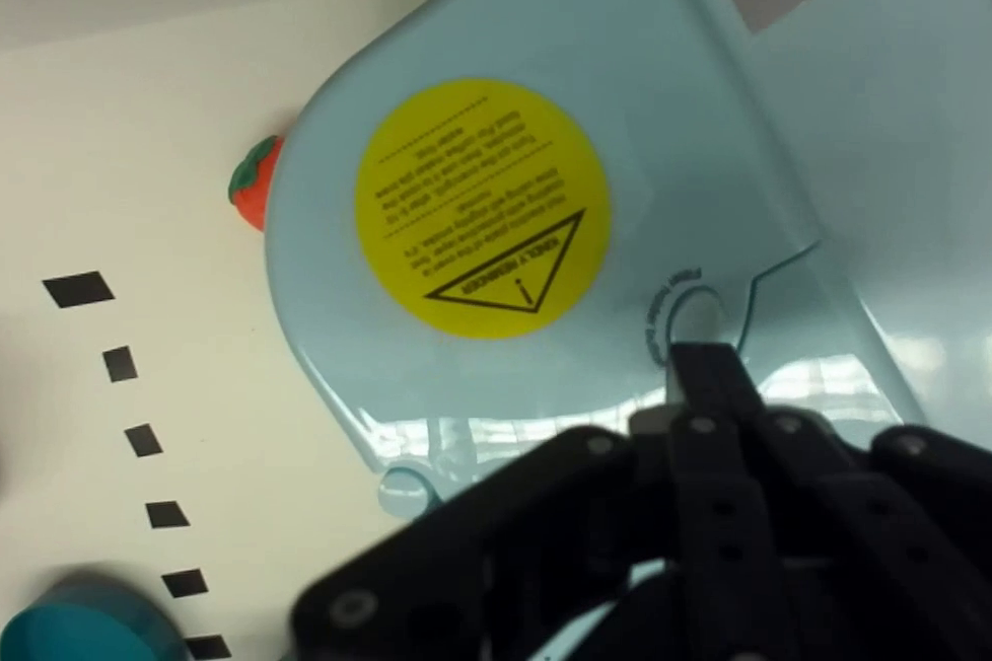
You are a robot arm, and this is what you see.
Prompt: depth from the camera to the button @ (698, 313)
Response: 18.4 cm

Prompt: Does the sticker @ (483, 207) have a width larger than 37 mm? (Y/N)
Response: Y

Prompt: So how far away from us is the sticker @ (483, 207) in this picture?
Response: 18.4 cm

